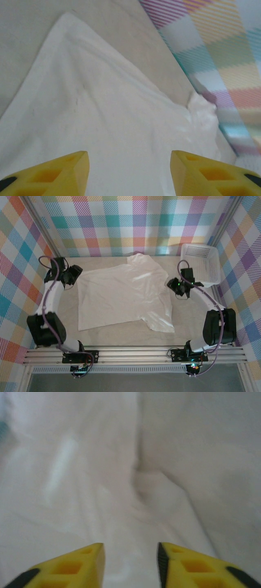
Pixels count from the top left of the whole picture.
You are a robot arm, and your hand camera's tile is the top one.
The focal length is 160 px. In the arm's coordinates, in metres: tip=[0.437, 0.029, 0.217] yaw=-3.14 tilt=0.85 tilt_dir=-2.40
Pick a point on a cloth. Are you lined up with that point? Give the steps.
Cloth: pixel (102, 122)
Going straight down, the gripper lands at: (46, 129)
Offset right in the picture ≈ 0.098 m
Offset up in the picture ≈ 0.005 m
Picture right, in the arm's axes = (cos(yaw), sin(yaw)) = (cos(-3.14), sin(-3.14)) = (-1.000, -0.002)
Picture up, in the arm's axes = (-sin(yaw), cos(yaw)) = (0.002, -1.000)
Move = offset right × picture right + offset up × picture up = 0.098 × (-1.000, -0.002) + 0.005 × (0.002, -1.000) = (-0.098, -0.005) m
Goal = tip + move = (0.437, 0.029) + (-0.098, -0.005) = (0.339, 0.024) m
Length of the move = √((-0.098)² + (-0.005)²) = 0.098 m
Lined up (within 0.02 m)? 0.098 ≥ 0.02, so no
